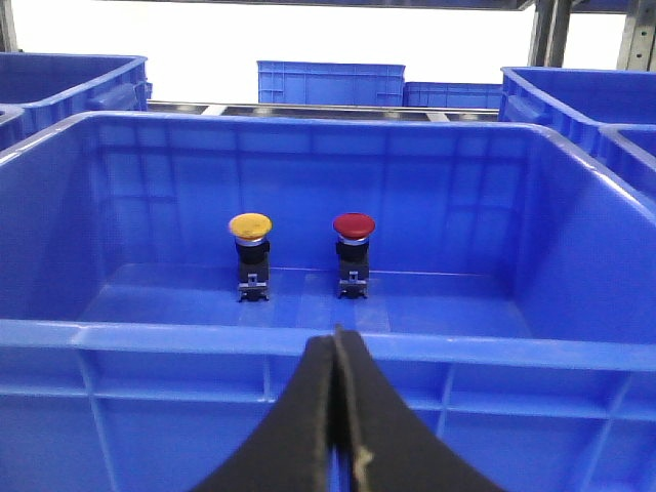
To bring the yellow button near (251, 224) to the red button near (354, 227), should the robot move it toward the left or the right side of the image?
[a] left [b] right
b

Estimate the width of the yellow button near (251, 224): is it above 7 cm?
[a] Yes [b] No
b

